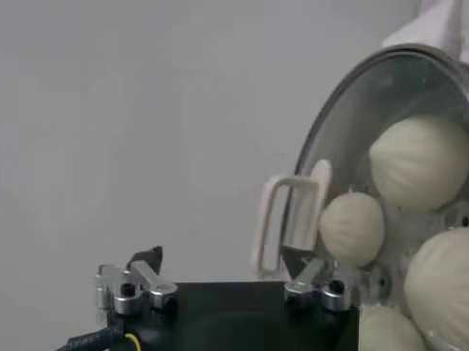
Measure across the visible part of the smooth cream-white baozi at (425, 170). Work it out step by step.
Physical size ≈ 7.3 cm
Opposite edges: (405, 118), (439, 207)
Size in pixels = √((439 - 405)² + (207 - 118)²) = 95 px
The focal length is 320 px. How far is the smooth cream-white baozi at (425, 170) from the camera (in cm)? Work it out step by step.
Depth = focal length · physical size / size in pixels = 320 · 7.3 / 95 = 24.6 cm
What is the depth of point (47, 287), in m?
0.558
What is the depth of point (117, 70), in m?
0.549
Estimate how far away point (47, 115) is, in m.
0.547
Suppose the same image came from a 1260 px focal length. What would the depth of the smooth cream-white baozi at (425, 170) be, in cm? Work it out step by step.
Depth = focal length · physical size / size in pixels = 1260 · 7.3 / 95 = 96.8 cm
